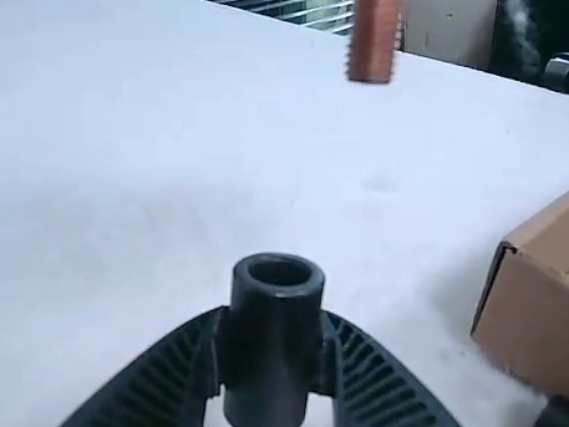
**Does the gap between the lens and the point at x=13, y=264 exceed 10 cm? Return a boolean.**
True

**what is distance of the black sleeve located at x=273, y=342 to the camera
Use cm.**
11.7 cm

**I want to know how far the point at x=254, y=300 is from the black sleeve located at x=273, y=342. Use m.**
0.010 m

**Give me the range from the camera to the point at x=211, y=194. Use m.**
0.302 m

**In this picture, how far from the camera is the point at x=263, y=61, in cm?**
48.9 cm

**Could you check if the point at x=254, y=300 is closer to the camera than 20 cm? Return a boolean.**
True

